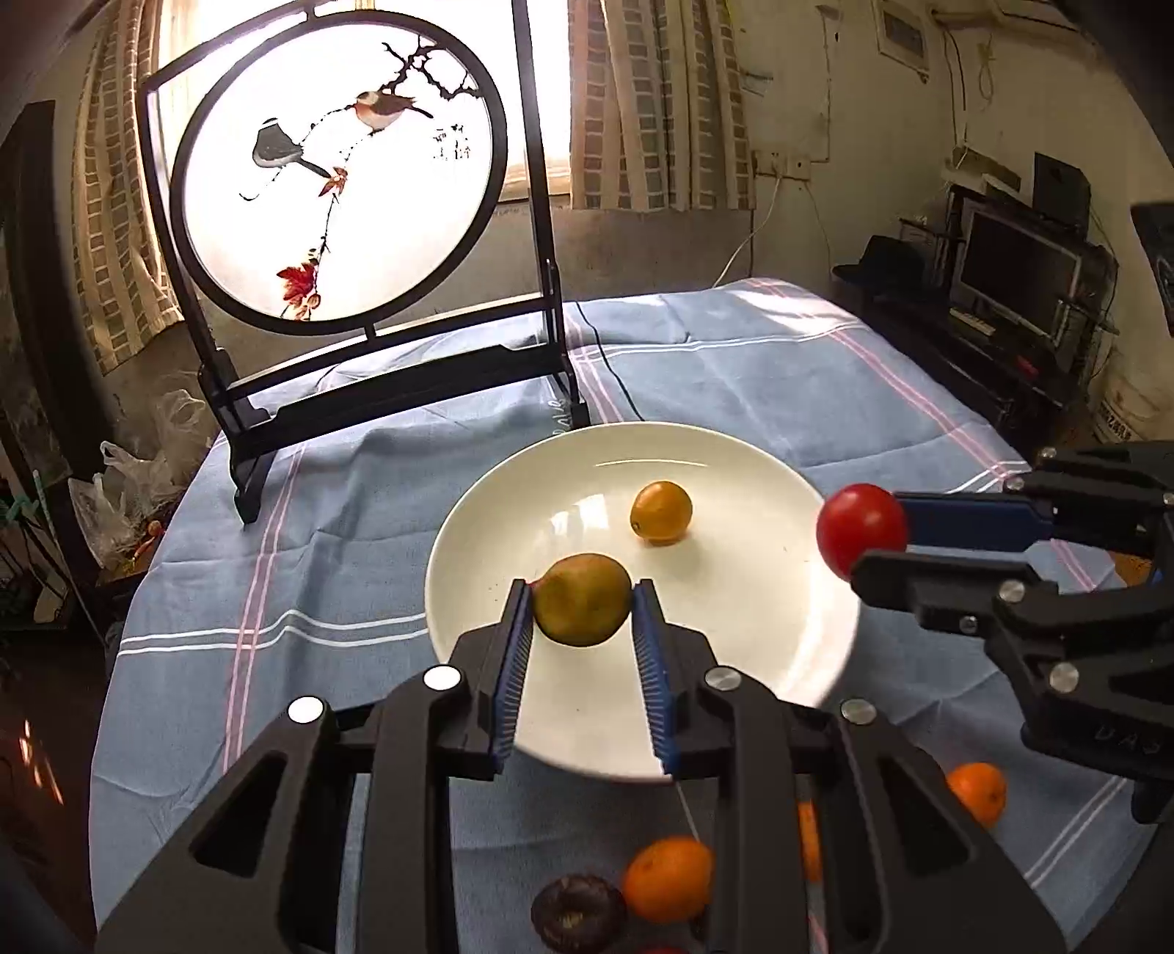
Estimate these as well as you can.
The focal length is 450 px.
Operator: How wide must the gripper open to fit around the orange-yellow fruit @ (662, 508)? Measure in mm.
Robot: Approx. 37 millimetres
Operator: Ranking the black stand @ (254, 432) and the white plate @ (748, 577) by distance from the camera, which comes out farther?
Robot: The black stand
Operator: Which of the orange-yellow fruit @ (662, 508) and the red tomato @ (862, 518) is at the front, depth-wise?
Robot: The red tomato
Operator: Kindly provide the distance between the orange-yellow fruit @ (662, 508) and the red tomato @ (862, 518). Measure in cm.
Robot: Approx. 16.9 centimetres
